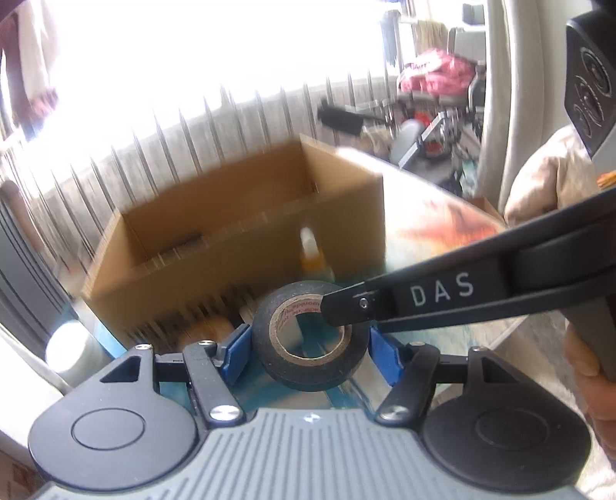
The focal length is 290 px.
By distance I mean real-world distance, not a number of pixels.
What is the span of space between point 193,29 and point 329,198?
1767mm

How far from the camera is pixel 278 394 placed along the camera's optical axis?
0.754ft

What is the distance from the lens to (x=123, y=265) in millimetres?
317

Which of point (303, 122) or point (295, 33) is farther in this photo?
point (303, 122)

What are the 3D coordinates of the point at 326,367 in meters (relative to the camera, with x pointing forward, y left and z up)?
(0.134, -0.008, -0.051)

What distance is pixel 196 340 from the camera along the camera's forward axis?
0.23 metres

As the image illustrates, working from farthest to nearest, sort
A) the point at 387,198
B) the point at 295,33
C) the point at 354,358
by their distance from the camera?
the point at 295,33, the point at 387,198, the point at 354,358

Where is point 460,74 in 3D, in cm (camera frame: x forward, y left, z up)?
(93.4, -66.7, 83.3)

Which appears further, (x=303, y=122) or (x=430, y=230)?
(x=303, y=122)

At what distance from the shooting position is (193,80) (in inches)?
49.54

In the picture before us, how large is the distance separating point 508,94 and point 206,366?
4.079ft

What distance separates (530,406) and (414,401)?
3.3cm

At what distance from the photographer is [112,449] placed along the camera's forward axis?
0.126 feet

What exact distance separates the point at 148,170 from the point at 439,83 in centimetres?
161.9

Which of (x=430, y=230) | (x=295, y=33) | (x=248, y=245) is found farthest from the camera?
(x=295, y=33)

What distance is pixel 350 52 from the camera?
144.4 centimetres

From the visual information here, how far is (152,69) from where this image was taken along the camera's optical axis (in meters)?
1.11

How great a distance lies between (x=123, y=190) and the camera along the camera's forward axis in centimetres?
144.1

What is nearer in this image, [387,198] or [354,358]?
[354,358]

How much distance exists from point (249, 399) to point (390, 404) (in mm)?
202

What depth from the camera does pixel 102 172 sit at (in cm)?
131.6

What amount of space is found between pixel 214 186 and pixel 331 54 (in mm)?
1574

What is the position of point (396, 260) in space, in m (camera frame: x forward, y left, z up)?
(0.334, -0.104, 0.003)
